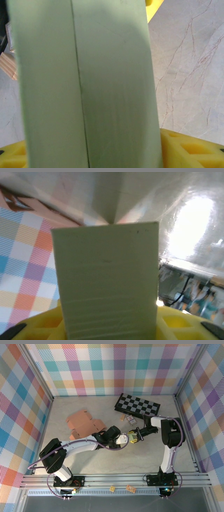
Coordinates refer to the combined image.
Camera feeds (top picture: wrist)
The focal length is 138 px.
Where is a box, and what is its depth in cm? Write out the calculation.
Location: (105, 87)
Edges: (20, 90), (153, 76)
Span in the image = sqrt((153 - 20)^2 + (90 - 76)^2) = 134 px
Real span ≈ 5.9 cm
Distance = focal length * real span / span in the image = 138 * 5.9 / 134 = 6.1 cm
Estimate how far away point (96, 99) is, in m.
0.060
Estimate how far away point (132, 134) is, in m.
0.064
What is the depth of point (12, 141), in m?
0.256
